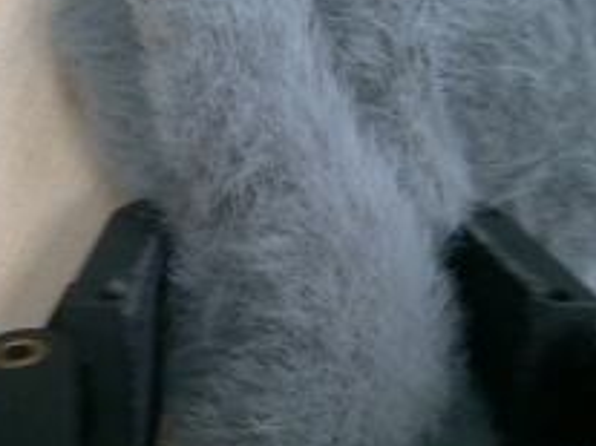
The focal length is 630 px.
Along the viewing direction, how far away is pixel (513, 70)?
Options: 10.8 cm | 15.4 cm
10.8 cm
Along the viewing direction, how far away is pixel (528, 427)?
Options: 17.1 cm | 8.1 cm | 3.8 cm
8.1 cm
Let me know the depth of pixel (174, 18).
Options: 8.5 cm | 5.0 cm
8.5 cm
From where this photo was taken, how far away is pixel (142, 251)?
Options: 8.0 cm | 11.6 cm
8.0 cm
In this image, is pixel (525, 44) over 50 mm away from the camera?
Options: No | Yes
Yes
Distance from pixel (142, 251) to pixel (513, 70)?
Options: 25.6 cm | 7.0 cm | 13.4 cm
7.0 cm
